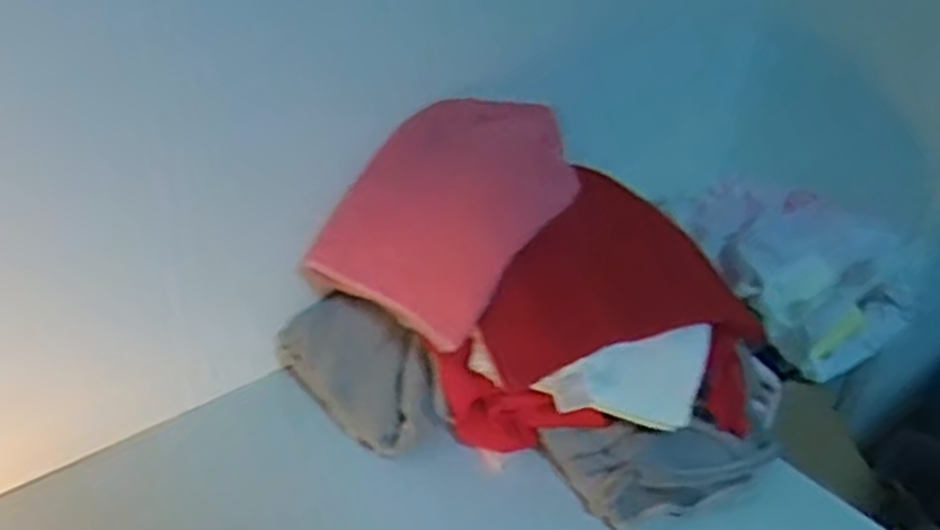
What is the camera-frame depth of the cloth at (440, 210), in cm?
76.6
